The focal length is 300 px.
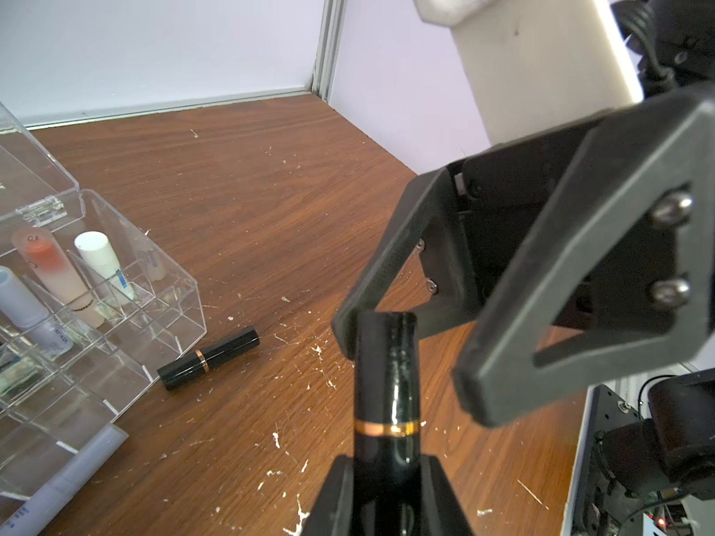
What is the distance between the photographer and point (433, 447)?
0.28 meters

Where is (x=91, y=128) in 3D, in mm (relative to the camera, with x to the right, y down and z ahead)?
(-331, -162, 424)

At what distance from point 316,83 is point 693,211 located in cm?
73.8

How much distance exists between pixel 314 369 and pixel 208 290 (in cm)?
13.5

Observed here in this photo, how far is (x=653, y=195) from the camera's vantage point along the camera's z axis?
0.200 ft

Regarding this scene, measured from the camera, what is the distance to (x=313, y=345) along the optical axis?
1.040 ft

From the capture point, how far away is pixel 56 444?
216 mm

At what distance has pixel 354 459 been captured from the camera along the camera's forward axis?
0.08 m

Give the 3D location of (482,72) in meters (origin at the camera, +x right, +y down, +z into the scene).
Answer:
(0.046, -0.066, 0.111)

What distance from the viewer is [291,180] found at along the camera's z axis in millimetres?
479

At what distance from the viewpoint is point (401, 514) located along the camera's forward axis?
2.90 inches

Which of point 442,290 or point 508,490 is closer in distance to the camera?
point 442,290

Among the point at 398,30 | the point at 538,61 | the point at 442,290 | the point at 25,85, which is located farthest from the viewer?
the point at 398,30

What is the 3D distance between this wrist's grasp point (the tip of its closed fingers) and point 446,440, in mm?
242

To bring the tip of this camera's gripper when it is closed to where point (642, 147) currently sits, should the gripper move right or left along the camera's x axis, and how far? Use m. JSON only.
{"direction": "right", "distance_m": 0.053}

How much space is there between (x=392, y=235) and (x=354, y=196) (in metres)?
0.40

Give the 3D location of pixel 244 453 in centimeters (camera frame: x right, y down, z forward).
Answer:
(-9.1, 14.1, 24.3)

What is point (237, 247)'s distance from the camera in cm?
37.0

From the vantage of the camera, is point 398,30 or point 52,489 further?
point 398,30

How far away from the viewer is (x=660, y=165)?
0.196 ft

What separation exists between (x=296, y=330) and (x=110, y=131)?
35.4 centimetres

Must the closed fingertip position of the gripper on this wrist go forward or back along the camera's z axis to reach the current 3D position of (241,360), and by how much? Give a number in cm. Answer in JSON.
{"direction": "forward", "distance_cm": 19.8}

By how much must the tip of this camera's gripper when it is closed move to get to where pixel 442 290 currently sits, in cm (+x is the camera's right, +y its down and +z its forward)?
(3.0, -4.8, 4.0)

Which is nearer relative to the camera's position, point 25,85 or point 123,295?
point 123,295

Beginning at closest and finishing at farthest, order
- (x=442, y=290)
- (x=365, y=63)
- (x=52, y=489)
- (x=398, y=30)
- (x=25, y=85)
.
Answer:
(x=442, y=290), (x=52, y=489), (x=25, y=85), (x=398, y=30), (x=365, y=63)

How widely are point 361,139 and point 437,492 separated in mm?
642

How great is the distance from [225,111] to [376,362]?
0.57m
